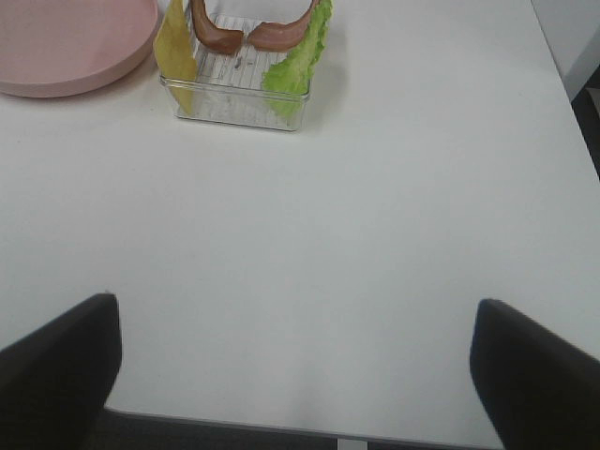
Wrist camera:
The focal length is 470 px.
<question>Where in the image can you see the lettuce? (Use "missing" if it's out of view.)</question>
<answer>297,56</answer>
